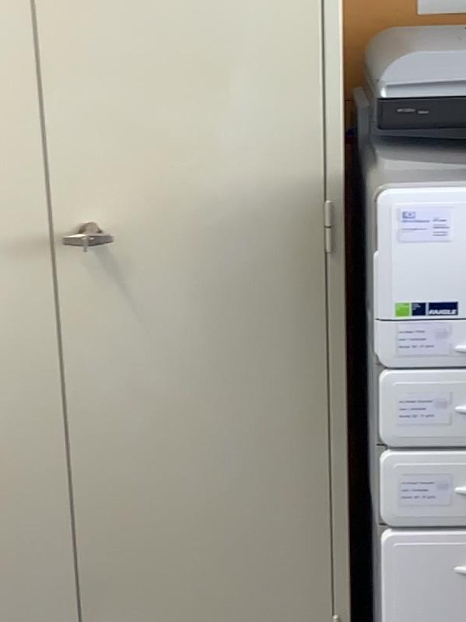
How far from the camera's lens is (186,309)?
214 cm

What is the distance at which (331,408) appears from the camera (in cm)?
248

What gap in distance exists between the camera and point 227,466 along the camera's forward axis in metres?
2.24

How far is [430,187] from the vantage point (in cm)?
191

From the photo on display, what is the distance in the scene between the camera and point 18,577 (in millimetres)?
2334

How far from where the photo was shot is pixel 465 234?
1943 millimetres

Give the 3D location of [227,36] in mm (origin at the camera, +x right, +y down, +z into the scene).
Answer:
(-9, -445, 1976)

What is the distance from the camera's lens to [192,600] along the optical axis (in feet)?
7.66

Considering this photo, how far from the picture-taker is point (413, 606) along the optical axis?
2179mm

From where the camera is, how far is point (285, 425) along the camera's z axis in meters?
2.20

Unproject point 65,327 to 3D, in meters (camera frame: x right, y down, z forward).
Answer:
(-0.29, 0.03, 2.15)
